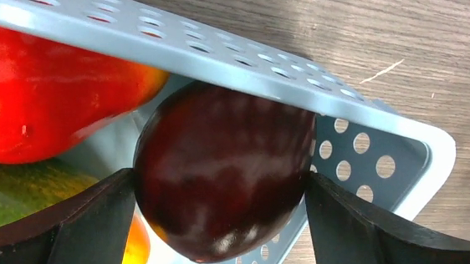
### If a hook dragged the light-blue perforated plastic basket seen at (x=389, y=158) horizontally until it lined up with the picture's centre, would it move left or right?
left

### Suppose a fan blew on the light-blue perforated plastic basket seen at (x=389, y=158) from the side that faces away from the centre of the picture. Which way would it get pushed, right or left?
left

